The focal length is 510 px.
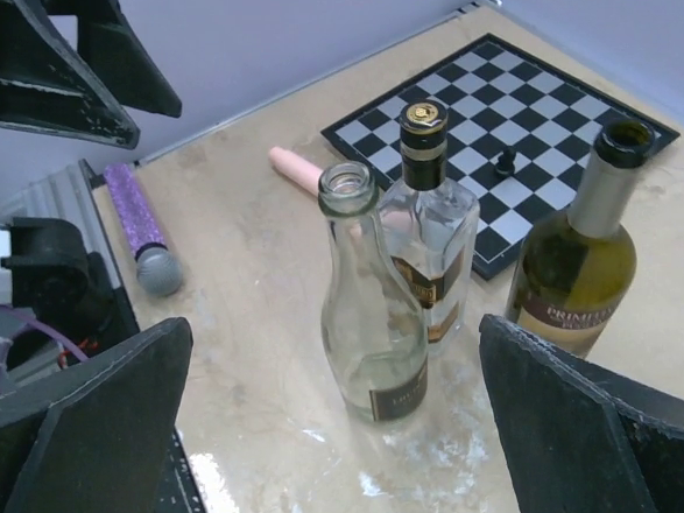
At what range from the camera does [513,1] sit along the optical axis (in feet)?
2.78

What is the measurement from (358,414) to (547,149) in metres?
0.40

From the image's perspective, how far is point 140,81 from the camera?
35.9cm

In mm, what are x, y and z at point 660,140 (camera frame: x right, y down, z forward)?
(381, -139, 607)

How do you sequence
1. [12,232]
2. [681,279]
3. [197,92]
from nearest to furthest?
1. [12,232]
2. [681,279]
3. [197,92]

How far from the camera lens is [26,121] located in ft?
0.88

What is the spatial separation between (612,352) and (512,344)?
0.44 metres

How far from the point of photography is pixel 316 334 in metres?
0.55

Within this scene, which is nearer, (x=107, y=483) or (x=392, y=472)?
(x=107, y=483)

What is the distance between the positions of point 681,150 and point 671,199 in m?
0.08

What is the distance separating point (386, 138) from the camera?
26.52 inches

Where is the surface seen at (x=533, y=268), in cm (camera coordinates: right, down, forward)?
(12.9, 0.8, 34.3)

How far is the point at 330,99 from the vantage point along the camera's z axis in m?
0.77

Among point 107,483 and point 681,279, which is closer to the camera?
point 107,483

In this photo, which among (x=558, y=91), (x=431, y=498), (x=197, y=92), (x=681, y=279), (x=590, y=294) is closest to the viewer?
(x=590, y=294)

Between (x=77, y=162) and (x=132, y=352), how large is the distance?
2.490 feet

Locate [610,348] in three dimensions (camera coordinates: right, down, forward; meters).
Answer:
(0.261, 0.089, 0.492)

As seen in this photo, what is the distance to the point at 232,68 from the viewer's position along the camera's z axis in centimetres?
77.3

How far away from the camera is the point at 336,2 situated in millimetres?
788

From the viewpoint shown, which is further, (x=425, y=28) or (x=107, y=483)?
(x=425, y=28)

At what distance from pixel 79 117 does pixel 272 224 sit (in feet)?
1.22

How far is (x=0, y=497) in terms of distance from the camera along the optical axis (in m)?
0.07

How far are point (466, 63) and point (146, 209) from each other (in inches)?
19.49
